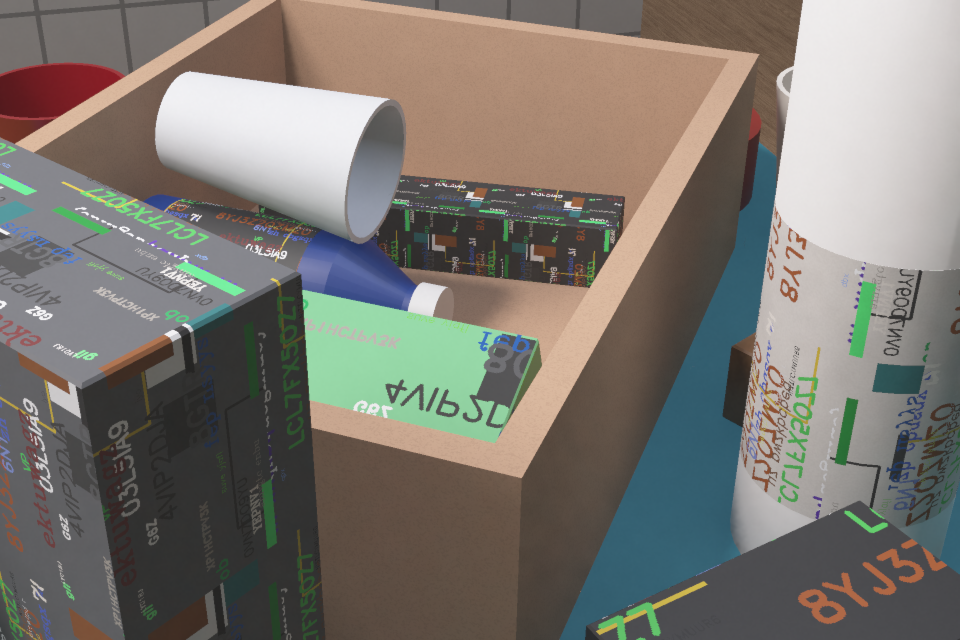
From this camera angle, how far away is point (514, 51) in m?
0.77

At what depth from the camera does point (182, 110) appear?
641 millimetres

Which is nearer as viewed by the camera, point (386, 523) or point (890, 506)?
point (386, 523)

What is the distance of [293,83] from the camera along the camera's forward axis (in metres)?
0.84

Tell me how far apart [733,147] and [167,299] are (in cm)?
47.4

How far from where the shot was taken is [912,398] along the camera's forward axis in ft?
1.60

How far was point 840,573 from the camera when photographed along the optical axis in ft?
1.45

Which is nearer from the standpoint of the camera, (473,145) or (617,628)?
(617,628)

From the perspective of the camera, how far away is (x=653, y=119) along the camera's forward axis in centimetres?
76.2

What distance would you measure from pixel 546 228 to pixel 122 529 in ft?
1.55

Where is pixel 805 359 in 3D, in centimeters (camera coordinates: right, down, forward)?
(12.0, 1.5, 49.7)

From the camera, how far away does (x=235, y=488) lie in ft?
1.02

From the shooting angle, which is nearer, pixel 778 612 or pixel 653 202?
pixel 778 612

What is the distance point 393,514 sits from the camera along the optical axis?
443 mm

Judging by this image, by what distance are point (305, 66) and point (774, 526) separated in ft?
1.43

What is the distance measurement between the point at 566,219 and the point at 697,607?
34.2cm

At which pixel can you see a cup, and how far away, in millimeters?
(287, 148), 620 millimeters

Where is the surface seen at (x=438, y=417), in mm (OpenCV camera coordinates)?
(-16, 37, 512)
